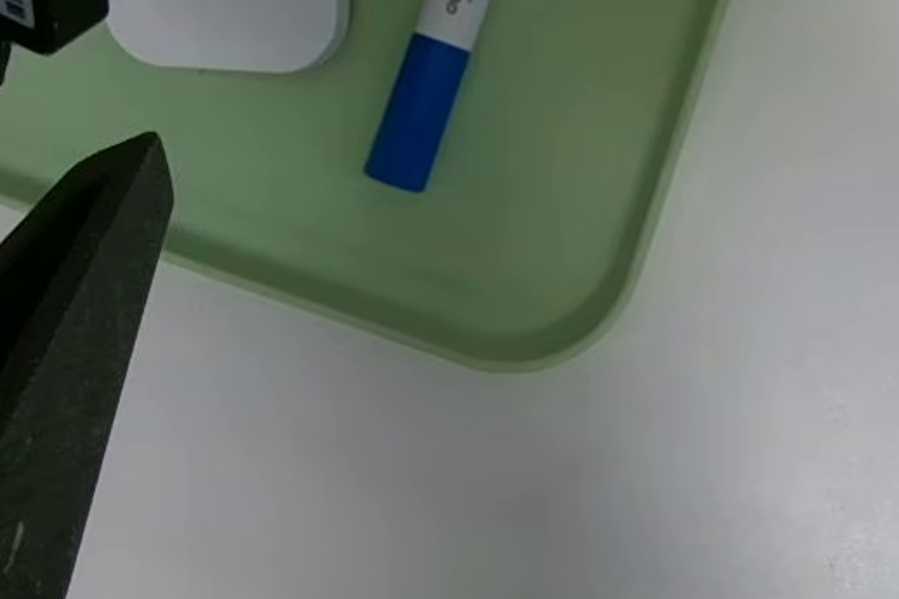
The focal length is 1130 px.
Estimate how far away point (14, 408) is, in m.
0.081
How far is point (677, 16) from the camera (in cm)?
28.3
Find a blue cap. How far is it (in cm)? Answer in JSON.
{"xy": [429, 77], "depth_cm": 28.0}
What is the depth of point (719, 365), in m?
0.290
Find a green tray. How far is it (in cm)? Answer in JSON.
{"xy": [476, 268], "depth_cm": 29.6}
